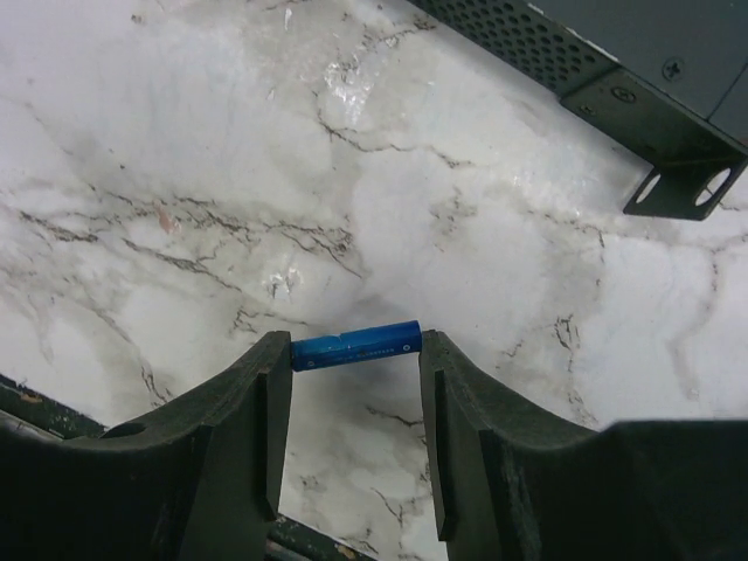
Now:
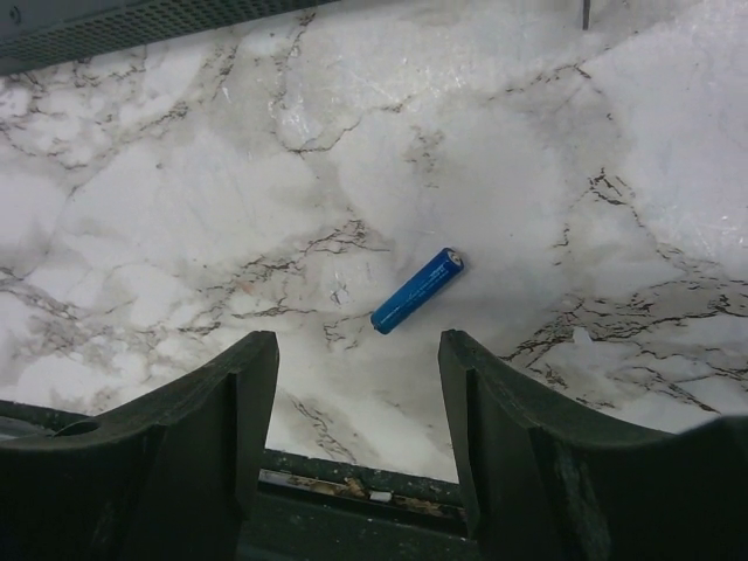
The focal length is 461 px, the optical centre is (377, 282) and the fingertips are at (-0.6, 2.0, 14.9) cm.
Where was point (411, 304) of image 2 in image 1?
[354, 357]
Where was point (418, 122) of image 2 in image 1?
[463, 188]
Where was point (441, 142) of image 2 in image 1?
[470, 216]
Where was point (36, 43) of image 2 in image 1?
out of view
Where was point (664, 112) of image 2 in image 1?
[630, 302]
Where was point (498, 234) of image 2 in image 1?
[467, 319]
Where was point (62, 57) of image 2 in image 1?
out of view
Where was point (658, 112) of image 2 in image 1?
[626, 299]
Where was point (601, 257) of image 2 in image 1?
[530, 378]
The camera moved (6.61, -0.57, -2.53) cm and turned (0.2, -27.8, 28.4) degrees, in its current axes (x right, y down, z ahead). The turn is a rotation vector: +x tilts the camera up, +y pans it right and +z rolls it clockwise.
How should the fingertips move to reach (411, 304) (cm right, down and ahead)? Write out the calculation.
Match in image 1: (354, 357)
Lens distortion: small
Corrected for the turn = (354, 357) rotated by (-0.2, 27.8, -28.4) degrees = (628, 310)
Disparity in x = 628 - 411 = 217 px
Pixels from centre = 628 - 377 = 251 px
Depth = (focal length * move right - pixels from centre * move ahead) / disparity = (461 * 6.61 - 251 * (-2.53)) / 217 = (3047.21 - (-635.03)) / 217 = 3682.24 / 217 = 17.0 cm
Right of the camera = (x - centre x) * depth / focal length = (411 - 377) * 17.0 / 461 = 1.3 cm
Down from the camera = (y - centre y) * depth / focal length = (304 - 282) * 17.0 / 461 = 0.8 cm
Offset = (right, down, depth) - fingertips = (1.3, 0.8, 17.0) - (-0.6, 2.0, 14.9) = (1.9, -1.2, 2.1) cm
If I closed now, would that point be between the fingertips? no
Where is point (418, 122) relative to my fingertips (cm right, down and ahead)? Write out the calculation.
Match in image 1: (463, 188)
Lens distortion: small
Corrected for the turn = (463, 188) rotated by (-0.2, 27.8, -28.4) degrees = (655, 72)
Disparity in x = 655 - 418 = 237 px
Pixels from centre = 655 - 377 = 278 px
Depth = (focal length * move right - pixels from centre * move ahead) / disparity = (461 * 6.61 - 278 * (-2.53)) / 237 = (3047.21 - (-703.34)) / 237 = 3750.55 / 237 = 15.8 cm
Right of the camera = (x - centre x) * depth / focal length = (418 - 377) * 15.8 / 461 = 1.4 cm
Down from the camera = (y - centre y) * depth / focal length = (122 - 282) * 15.8 / 461 = -5.5 cm
Offset = (right, down, depth) - fingertips = (1.4, -5.5, 15.8) - (-0.6, 2.0, 14.9) = (2.0, -7.5, 0.9) cm
If I closed now, would that point be between the fingertips? no
